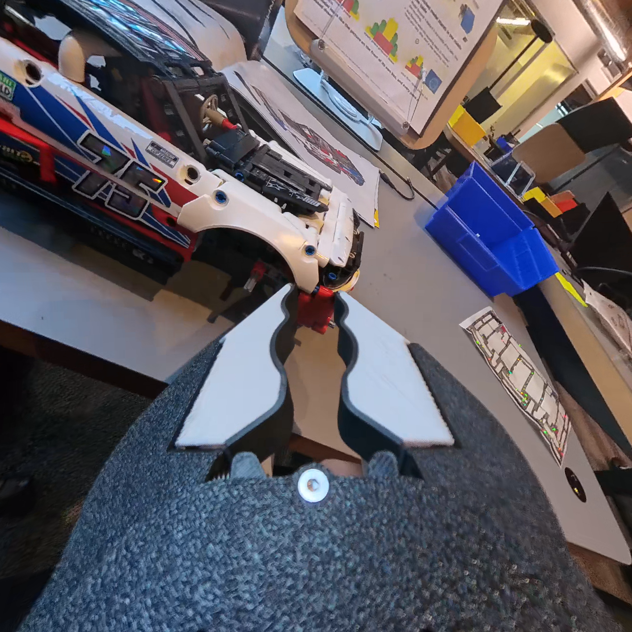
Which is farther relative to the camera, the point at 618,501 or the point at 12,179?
the point at 618,501

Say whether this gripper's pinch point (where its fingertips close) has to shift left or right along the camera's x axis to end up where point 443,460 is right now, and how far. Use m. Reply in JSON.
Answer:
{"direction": "right", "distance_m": 0.029}

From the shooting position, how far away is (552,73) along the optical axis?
4.682 metres

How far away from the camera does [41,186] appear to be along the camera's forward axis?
12.2 centimetres

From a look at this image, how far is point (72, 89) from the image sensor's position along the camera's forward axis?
0.104 m

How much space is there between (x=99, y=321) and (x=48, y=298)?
23mm

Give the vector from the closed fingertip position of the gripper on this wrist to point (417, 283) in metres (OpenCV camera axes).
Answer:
(0.136, -0.029, 0.201)

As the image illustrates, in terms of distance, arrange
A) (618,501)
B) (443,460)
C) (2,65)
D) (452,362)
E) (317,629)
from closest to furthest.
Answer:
(317,629) < (443,460) < (2,65) < (452,362) < (618,501)

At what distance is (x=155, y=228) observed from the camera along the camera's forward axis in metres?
0.128

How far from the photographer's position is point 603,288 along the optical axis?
756mm

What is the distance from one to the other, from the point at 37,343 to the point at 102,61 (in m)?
0.127

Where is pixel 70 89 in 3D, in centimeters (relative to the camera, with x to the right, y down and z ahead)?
(-9.6, -8.9, 10.4)

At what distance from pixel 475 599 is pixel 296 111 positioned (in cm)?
51.1

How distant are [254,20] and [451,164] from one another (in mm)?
1912

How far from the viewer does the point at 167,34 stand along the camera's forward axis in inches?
5.48

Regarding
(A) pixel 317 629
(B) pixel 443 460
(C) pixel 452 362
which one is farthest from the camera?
(C) pixel 452 362

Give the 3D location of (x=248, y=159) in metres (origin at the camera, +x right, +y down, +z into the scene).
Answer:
(-0.038, -0.087, 0.147)

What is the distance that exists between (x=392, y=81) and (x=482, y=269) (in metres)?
0.372

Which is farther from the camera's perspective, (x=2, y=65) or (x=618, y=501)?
(x=618, y=501)

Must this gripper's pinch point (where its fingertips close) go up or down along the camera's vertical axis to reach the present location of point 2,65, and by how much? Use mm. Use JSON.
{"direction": "up", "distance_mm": 79}

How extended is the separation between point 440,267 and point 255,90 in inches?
14.19

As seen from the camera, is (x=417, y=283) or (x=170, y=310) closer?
(x=170, y=310)

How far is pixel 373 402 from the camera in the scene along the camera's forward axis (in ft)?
0.240

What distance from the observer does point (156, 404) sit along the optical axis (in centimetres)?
7.2

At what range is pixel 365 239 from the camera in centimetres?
33.8

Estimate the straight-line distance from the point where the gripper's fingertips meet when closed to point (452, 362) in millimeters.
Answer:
223

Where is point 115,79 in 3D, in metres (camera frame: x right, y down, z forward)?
(-0.088, -0.104, 0.116)
